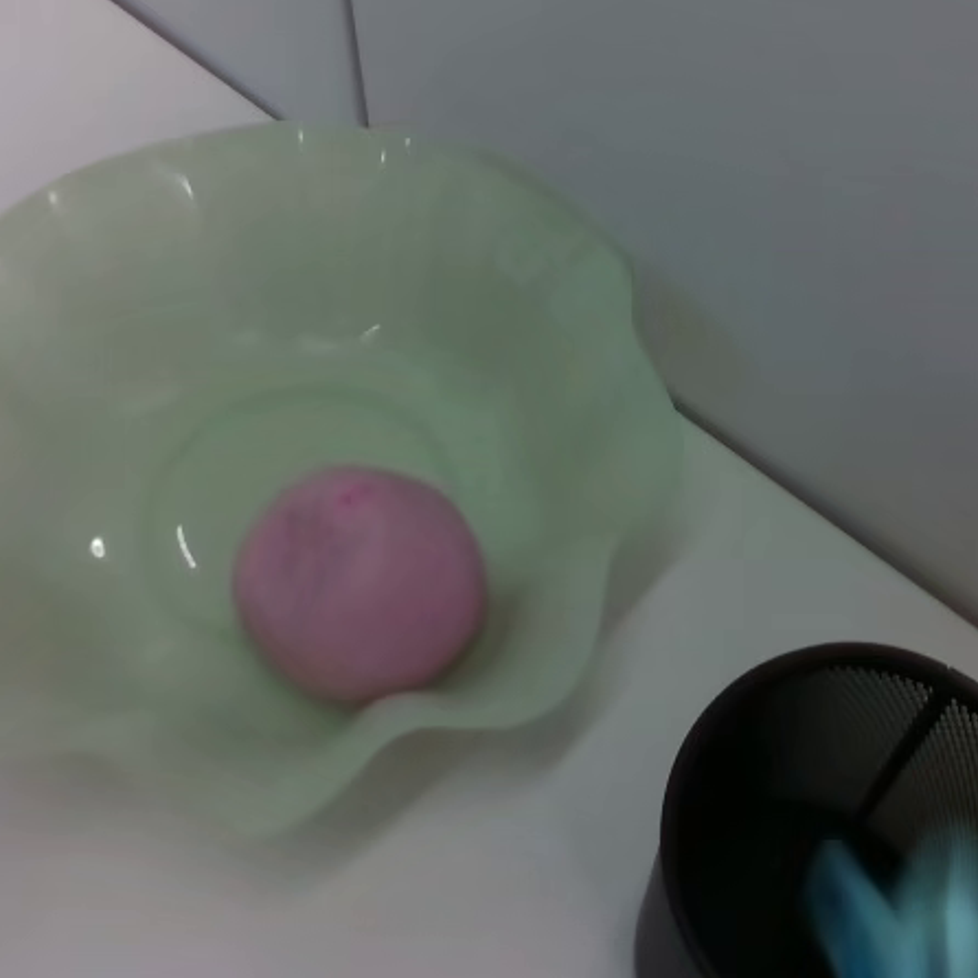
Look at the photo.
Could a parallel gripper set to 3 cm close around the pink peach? No
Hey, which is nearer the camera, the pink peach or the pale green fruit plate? The pink peach
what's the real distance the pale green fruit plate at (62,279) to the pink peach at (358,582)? 13.9 cm
